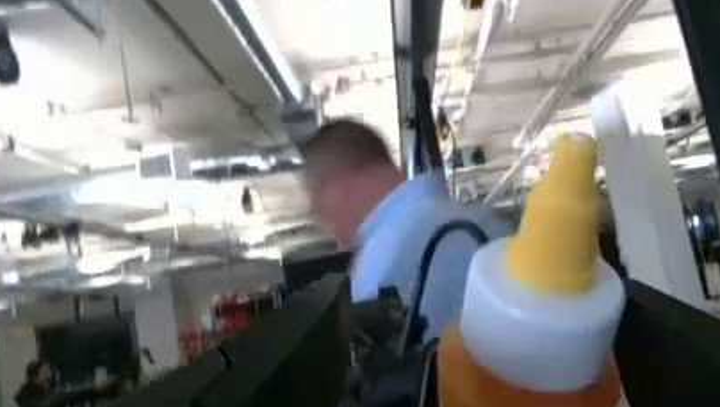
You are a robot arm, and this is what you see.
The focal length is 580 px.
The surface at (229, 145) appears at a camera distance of 5.5 m.
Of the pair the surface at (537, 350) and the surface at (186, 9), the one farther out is the surface at (186, 9).
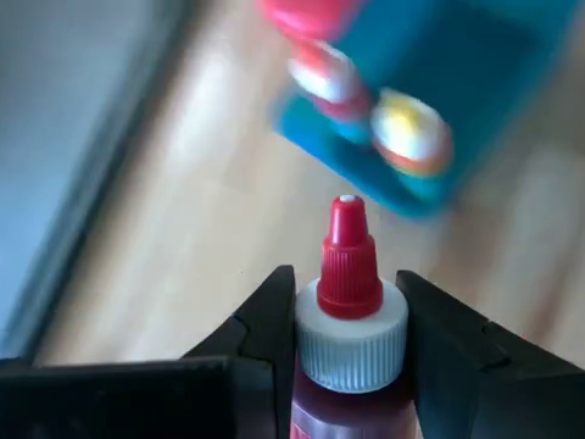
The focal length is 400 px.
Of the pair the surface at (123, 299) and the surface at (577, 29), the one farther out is the surface at (123, 299).
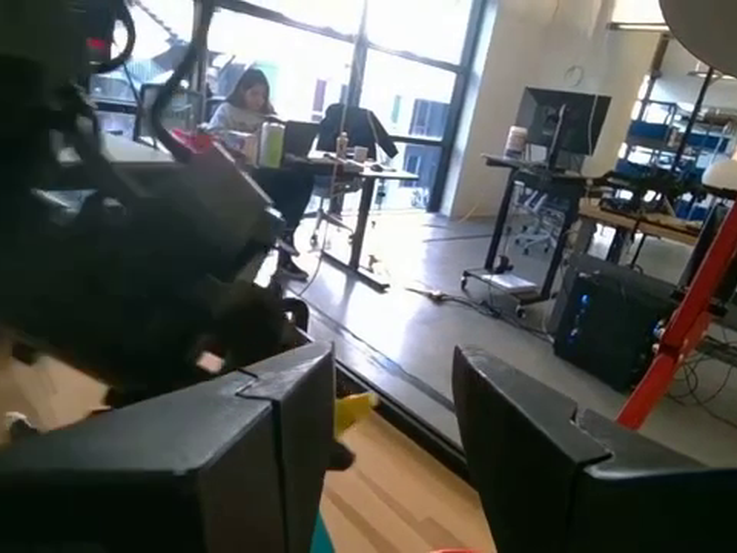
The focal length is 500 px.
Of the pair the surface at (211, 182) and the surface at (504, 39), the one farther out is the surface at (504, 39).
